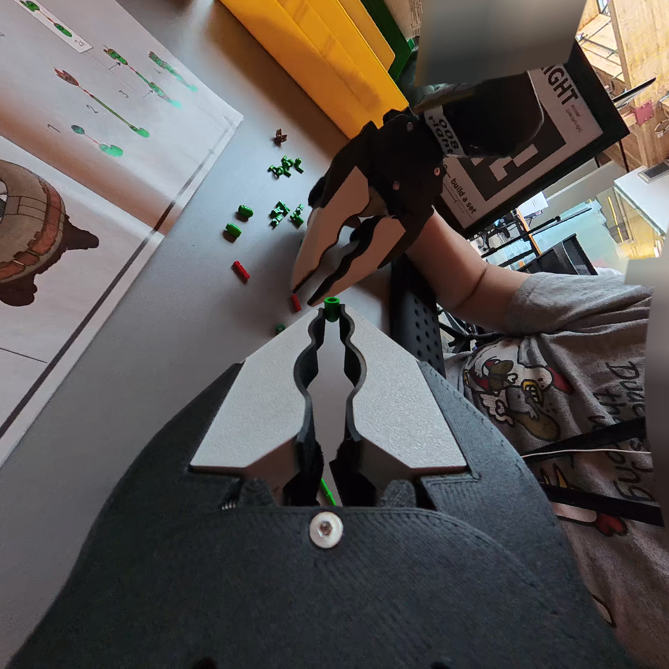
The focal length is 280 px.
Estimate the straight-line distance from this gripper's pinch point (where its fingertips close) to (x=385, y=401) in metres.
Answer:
0.081

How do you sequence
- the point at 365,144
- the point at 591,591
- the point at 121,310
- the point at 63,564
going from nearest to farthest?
1. the point at 63,564
2. the point at 121,310
3. the point at 365,144
4. the point at 591,591

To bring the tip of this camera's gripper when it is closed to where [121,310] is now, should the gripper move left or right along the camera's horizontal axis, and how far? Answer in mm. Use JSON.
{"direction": "left", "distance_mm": 113}

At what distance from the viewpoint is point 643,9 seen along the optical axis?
4071 millimetres

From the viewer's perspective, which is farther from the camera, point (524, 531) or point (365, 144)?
point (365, 144)

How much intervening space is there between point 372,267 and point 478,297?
26.6 centimetres

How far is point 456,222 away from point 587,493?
0.587m

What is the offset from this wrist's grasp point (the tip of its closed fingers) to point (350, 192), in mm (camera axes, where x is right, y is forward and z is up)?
(12, 57, 92)

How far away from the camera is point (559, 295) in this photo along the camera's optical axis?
36.9 centimetres

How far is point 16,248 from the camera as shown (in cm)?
12.8

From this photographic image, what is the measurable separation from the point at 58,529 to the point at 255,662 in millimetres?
123

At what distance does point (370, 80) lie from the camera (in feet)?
1.352

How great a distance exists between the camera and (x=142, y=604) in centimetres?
4.2

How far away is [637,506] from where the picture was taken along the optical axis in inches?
9.63

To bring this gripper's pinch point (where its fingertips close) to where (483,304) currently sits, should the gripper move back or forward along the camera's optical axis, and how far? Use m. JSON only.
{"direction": "forward", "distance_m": 0.269}

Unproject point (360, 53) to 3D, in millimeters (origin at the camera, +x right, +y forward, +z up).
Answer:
(35, 387, 387)

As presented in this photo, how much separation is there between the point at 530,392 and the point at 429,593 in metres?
0.364

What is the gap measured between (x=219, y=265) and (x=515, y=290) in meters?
0.393

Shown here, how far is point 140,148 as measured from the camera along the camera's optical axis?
19.2cm

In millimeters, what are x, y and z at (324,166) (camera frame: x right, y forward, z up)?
(-13, 386, 231)

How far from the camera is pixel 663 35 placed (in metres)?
4.162

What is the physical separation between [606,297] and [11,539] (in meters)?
0.512

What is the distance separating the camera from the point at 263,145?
0.302 meters

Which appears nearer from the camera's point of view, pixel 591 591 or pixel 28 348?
pixel 28 348

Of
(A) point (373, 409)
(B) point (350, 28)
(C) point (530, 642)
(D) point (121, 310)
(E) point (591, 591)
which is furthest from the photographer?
(B) point (350, 28)

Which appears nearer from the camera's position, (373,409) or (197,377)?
(373,409)

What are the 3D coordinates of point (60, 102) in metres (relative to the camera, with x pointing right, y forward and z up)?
(-0.159, 0.162, 0.134)
